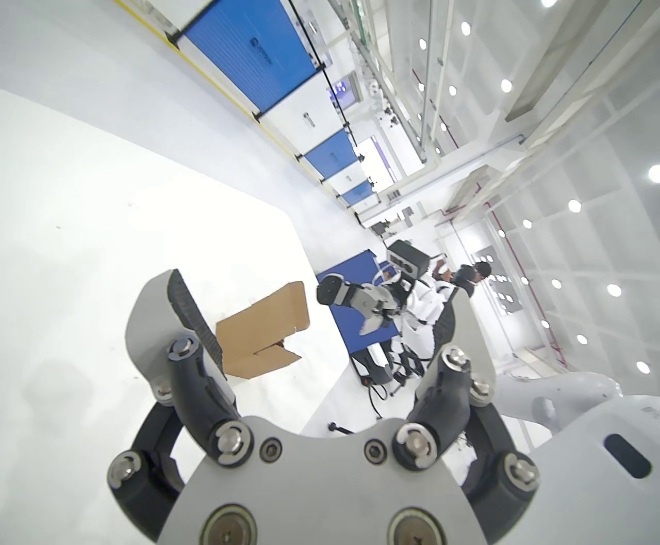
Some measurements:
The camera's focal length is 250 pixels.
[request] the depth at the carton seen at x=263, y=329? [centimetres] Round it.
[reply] Approx. 35 cm.
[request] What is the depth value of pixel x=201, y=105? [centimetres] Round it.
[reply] Approx. 225 cm.
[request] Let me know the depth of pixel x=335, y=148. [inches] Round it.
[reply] Approx. 189 in.
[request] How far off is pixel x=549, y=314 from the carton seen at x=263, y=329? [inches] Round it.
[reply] Approx. 337 in.
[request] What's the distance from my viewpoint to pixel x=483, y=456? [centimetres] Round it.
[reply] Approx. 7 cm.
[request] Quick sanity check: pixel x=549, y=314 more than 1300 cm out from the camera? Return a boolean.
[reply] False
